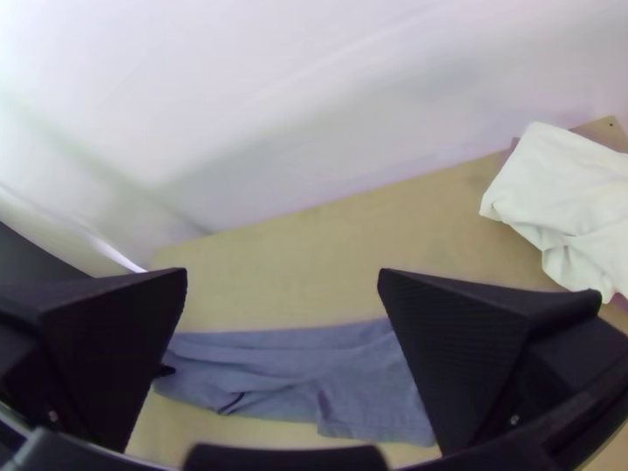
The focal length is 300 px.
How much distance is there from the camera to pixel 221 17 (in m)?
0.32

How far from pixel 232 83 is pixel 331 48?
172 millimetres

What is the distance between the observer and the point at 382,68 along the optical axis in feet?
1.29

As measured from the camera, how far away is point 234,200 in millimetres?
721

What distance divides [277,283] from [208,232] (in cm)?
42.7

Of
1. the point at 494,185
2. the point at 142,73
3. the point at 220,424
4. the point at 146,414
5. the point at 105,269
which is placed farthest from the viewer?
the point at 105,269

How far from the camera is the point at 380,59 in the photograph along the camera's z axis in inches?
15.06

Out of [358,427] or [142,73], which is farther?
[142,73]

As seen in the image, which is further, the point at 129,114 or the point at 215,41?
the point at 129,114

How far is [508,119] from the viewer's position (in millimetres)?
436

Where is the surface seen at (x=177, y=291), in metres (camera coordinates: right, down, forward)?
(-0.045, 0.020, 0.091)

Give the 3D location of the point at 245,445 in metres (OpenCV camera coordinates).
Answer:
(-0.104, 0.361, 0.407)

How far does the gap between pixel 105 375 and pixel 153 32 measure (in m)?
0.48

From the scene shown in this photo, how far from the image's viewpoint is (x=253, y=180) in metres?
0.65

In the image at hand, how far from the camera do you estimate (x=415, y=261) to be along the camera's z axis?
0.41 meters

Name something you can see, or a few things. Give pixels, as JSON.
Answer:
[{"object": "white cloth", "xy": [601, 219]}]

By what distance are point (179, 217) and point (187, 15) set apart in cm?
60.2

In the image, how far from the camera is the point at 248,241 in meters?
0.64
